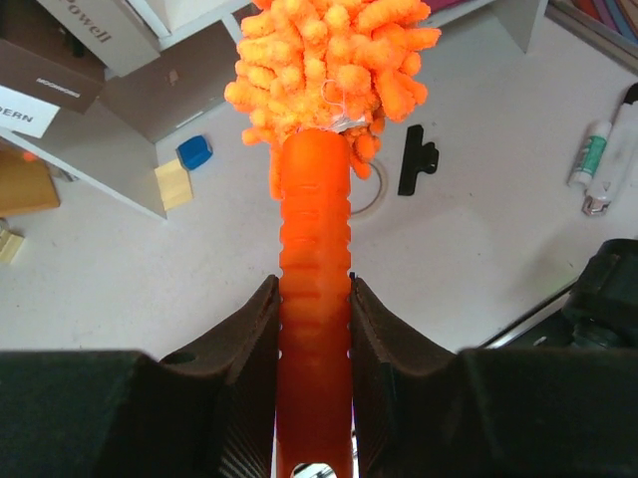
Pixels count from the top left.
| depth of the black clip at 416,158 | 19.5 inches |
| the surface at 260,202 observed depth | 21.8 inches |
| the black clip at 416,158 ↔ the surface at 260,202 distance | 8.6 inches |
| the surface at 405,224 to the surface at 384,200 straight line | 1.7 inches |
| depth reading for the surface at 177,267 | 22.1 inches |
